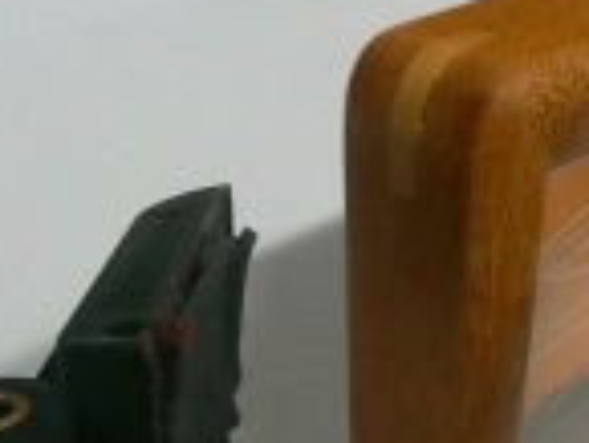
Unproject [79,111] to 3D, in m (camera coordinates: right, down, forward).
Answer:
(-0.057, -0.029, 0.241)

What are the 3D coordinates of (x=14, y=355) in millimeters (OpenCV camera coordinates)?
(-58, 28, 187)

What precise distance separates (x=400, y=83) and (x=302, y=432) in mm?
122

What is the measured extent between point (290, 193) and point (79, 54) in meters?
0.075

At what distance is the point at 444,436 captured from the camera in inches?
3.64

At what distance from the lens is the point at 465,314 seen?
3.34 inches

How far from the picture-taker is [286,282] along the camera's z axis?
0.215 metres

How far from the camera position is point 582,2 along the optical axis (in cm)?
9.4

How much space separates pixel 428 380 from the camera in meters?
0.091

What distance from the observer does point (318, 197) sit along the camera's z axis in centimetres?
23.7

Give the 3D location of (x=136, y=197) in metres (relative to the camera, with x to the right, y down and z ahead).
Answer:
(-0.039, -0.006, 0.224)

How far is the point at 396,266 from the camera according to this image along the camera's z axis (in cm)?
8.9

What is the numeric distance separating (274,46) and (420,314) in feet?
0.659

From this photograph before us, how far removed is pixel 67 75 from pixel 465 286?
18.9 centimetres

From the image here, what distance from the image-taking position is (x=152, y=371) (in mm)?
69

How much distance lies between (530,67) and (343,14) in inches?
8.94

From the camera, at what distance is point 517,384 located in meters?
0.092
